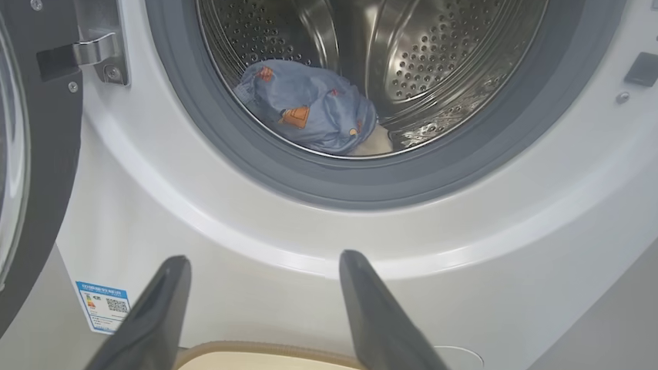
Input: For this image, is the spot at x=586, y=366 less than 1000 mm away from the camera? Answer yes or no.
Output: yes
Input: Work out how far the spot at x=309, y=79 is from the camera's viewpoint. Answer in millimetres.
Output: Depth: 374 mm.
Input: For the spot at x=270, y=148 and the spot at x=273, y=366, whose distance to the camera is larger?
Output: The spot at x=273, y=366, by depth.
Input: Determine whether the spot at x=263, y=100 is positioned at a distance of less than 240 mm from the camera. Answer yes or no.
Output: no
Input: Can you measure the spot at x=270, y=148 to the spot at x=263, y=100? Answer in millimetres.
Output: Around 53 mm.
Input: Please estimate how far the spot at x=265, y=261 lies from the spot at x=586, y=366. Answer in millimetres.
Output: Around 555 mm.
